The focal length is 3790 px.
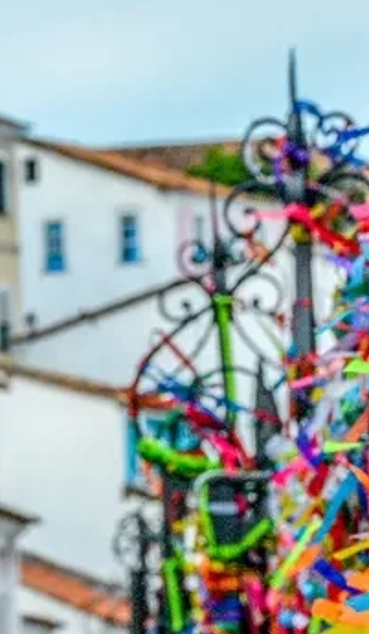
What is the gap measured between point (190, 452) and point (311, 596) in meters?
6.19

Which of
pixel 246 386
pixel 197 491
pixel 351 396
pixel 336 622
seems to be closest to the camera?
pixel 336 622

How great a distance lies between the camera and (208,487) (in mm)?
11889

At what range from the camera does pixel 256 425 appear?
13.1 m

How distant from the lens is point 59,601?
193 ft

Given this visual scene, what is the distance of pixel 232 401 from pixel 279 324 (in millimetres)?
302

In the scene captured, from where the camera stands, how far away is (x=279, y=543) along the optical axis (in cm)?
1083

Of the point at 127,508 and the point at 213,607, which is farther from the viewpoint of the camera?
the point at 127,508

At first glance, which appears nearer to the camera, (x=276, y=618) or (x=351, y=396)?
(x=351, y=396)

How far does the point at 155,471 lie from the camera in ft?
56.7

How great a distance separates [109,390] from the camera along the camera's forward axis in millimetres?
65345

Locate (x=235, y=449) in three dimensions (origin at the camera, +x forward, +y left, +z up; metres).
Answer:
(12.48, -0.17, -0.43)

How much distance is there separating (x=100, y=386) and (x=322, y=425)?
5749 centimetres

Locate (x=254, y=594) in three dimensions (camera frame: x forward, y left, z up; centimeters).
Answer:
(1186, -22, -86)

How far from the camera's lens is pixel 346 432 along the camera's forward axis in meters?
7.78

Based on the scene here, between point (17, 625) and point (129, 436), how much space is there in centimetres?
1245

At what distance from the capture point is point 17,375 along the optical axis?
65.8m

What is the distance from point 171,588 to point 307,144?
143 inches

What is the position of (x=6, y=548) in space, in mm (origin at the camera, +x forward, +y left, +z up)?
(49745, 2332, -3029)

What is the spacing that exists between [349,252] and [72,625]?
51.0 meters

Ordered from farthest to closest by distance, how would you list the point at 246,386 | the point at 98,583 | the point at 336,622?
the point at 246,386 → the point at 98,583 → the point at 336,622

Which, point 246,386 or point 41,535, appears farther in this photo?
point 246,386

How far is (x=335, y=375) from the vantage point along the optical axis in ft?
26.6
